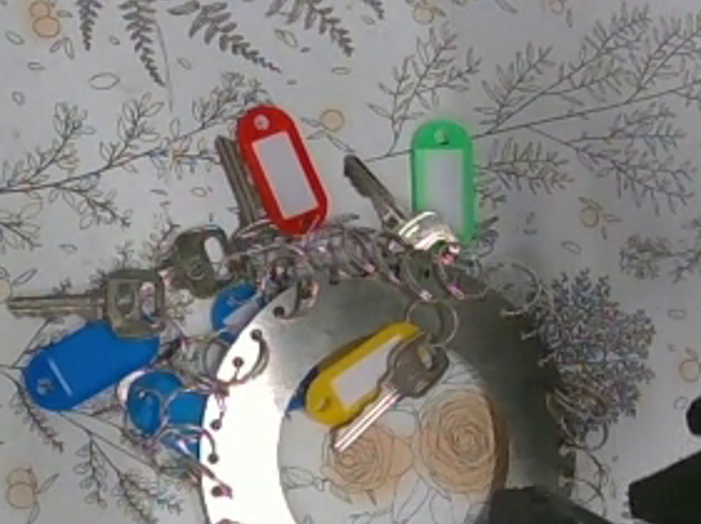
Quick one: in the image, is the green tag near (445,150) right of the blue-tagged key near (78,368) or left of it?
right
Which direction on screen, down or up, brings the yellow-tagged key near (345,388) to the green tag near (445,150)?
up
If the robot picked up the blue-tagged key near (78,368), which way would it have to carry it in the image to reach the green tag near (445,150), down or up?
up
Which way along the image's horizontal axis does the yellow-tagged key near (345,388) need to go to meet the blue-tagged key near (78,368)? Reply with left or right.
left
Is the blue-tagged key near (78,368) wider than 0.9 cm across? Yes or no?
yes
